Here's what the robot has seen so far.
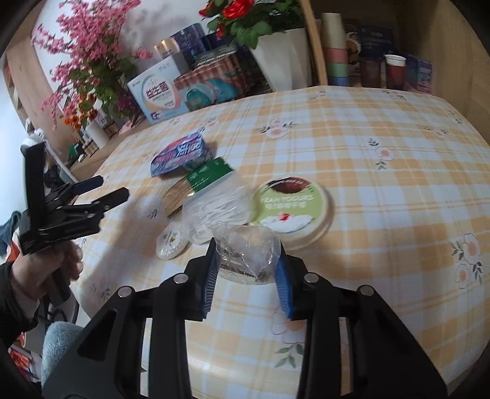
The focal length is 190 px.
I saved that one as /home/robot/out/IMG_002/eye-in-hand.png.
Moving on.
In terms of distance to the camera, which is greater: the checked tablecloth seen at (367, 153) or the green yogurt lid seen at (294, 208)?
the checked tablecloth
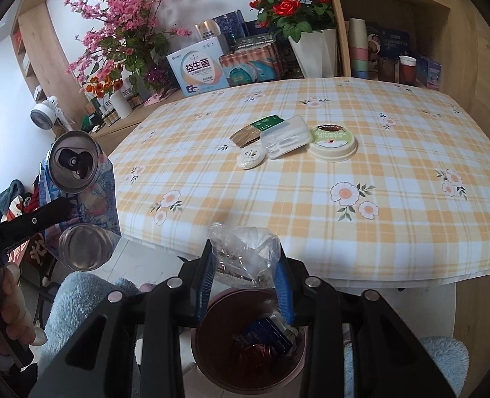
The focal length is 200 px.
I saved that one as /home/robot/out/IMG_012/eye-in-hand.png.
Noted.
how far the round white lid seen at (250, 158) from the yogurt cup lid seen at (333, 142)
132 mm
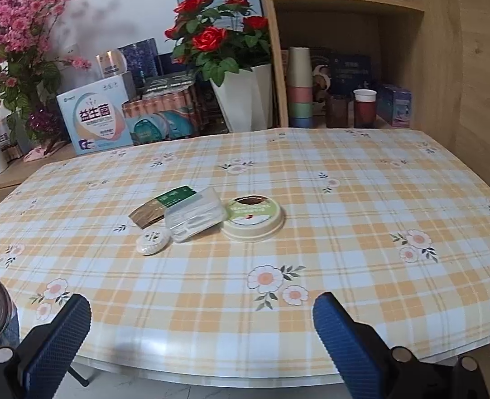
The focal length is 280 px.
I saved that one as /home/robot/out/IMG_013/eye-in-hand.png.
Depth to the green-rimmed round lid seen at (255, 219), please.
351 mm
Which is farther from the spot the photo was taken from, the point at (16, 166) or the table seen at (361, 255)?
the point at (16, 166)
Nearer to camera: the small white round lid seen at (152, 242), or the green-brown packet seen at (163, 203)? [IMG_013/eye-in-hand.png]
the small white round lid
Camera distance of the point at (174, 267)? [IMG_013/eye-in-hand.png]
313 mm
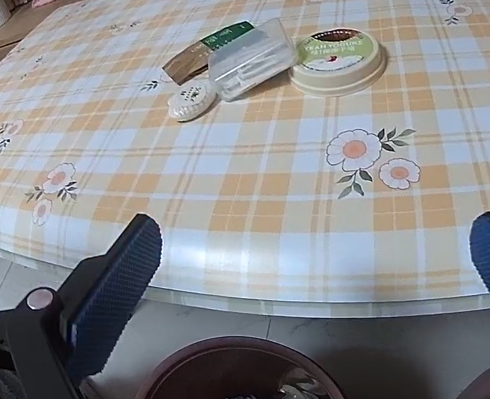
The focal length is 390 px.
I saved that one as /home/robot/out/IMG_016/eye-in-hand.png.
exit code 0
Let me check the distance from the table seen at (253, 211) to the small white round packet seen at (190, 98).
133 mm
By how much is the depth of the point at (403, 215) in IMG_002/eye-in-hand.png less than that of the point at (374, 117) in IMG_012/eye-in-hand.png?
177 mm
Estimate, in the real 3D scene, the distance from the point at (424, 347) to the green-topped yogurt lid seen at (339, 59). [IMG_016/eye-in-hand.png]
534 mm
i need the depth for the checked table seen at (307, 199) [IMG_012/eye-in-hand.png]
244 mm
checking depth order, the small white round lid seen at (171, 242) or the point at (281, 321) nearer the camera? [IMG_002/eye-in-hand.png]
the point at (281, 321)
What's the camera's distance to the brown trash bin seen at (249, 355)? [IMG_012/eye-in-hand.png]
422 mm
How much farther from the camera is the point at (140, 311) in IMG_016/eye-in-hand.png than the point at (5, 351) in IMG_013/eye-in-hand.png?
756 mm
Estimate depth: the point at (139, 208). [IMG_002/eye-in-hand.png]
280 mm
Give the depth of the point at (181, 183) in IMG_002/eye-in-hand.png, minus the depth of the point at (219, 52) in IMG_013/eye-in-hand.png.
-332 mm
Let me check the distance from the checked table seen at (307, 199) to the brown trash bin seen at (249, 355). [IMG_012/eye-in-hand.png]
465 mm
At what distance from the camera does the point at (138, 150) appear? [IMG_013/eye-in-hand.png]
684 mm
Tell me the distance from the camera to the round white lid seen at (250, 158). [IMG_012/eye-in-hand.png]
306 mm
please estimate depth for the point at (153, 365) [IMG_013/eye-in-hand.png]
217 mm
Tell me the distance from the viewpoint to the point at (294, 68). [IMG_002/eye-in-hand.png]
400 mm
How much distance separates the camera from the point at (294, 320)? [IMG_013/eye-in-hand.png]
241 mm
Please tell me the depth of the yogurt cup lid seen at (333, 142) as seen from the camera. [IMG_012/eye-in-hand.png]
274 mm
